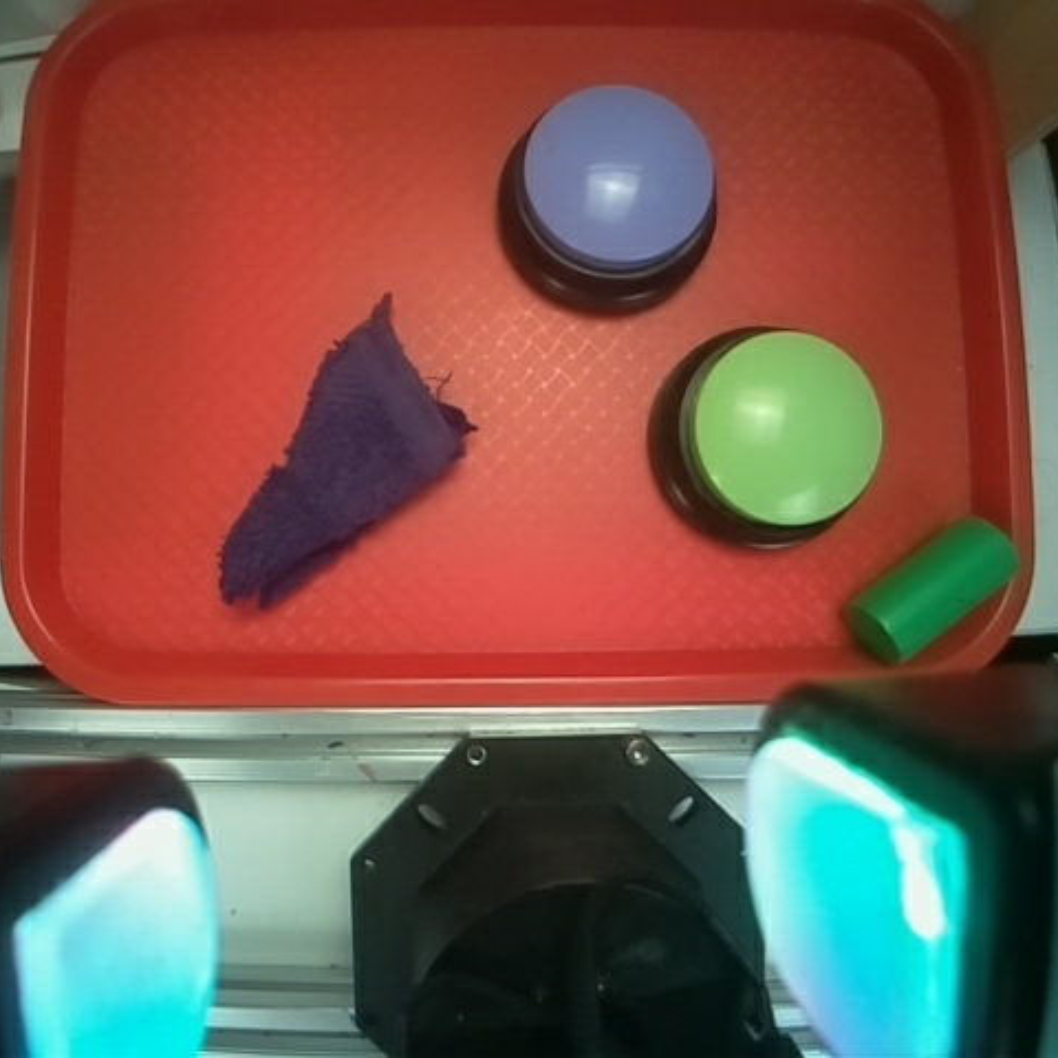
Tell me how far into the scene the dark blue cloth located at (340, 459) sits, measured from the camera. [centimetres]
~28.5cm
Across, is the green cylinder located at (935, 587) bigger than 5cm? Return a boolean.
false
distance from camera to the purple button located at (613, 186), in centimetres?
~26.4cm
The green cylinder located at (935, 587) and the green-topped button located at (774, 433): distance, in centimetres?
~9.2cm
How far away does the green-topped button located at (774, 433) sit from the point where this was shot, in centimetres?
~26.0cm
